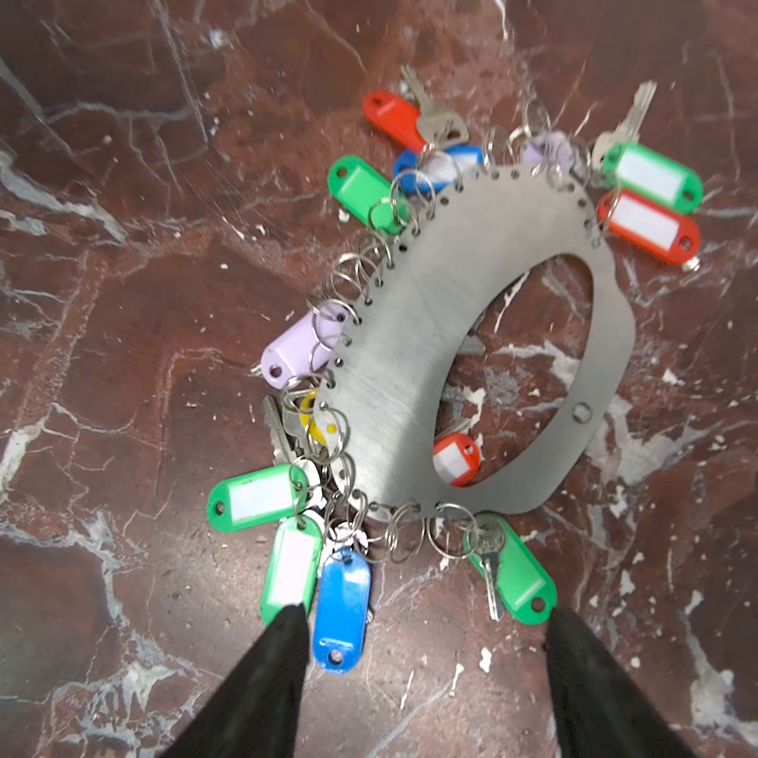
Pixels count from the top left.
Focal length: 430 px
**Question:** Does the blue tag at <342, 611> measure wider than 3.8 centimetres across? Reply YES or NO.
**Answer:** NO

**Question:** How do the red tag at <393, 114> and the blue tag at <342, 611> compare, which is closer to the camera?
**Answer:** The blue tag, I think.

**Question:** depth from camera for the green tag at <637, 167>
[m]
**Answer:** About 0.206 metres from the camera.

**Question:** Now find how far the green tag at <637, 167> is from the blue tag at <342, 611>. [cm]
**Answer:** Best guess: 23.6 centimetres.

